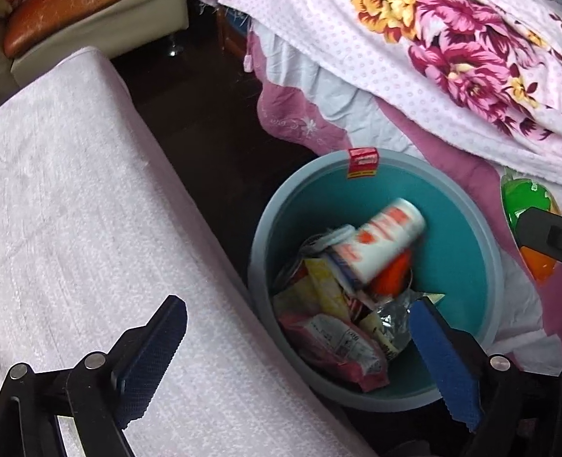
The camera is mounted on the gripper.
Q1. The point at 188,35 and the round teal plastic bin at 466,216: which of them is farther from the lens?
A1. the point at 188,35

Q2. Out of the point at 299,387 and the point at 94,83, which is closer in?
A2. the point at 299,387

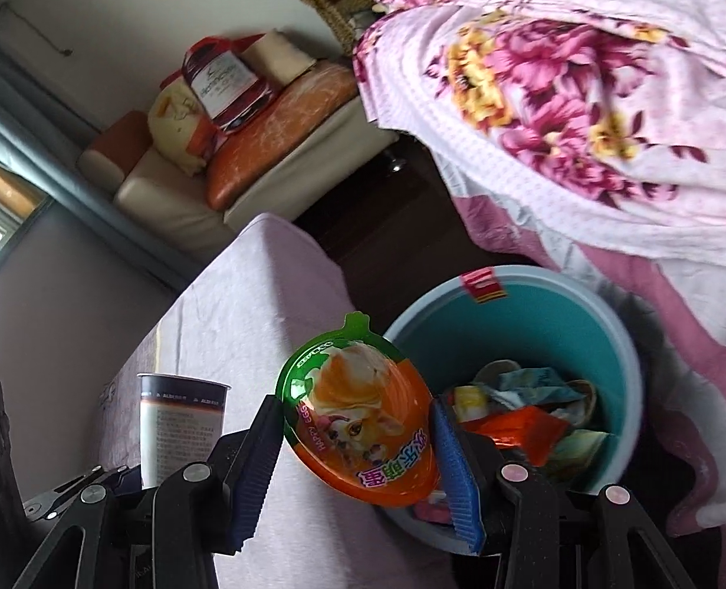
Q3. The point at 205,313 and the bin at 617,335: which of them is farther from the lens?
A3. the point at 205,313

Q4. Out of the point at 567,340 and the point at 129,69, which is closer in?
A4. the point at 567,340

